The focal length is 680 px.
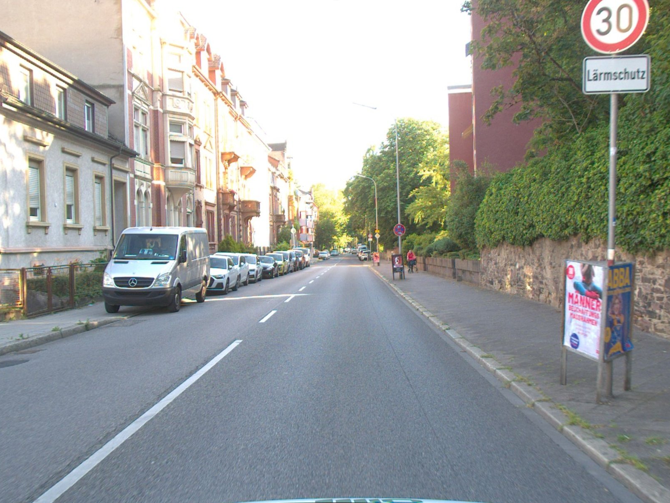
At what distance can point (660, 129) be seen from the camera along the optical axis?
31.3 feet

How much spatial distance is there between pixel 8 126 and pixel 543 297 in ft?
53.4

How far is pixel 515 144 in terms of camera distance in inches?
1295

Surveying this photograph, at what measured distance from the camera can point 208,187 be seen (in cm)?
4916

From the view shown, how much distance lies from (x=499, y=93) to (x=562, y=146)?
443cm

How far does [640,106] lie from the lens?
10.1 m

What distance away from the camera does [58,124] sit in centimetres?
2276

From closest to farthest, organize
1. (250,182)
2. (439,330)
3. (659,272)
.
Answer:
1. (659,272)
2. (439,330)
3. (250,182)

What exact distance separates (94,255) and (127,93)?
8526 millimetres

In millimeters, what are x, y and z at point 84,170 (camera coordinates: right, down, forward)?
(-9734, -2988, 26274)

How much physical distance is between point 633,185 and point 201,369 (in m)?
6.91

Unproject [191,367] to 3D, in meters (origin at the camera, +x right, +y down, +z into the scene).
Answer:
(-1.95, 1.49, 9.13)

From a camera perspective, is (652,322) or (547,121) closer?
(652,322)

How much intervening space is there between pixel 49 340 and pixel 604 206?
34.3 ft

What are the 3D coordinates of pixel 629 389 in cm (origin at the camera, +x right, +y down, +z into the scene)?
(297, 132, 683)

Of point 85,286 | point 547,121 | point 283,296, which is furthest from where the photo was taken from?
point 283,296

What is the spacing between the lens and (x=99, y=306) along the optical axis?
20883 millimetres

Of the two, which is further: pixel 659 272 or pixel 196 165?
pixel 196 165

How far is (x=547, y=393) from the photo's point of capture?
276 inches

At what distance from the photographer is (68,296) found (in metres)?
20.2

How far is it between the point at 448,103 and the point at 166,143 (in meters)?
28.7

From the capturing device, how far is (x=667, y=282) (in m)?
10.1

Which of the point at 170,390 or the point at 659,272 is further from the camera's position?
the point at 659,272
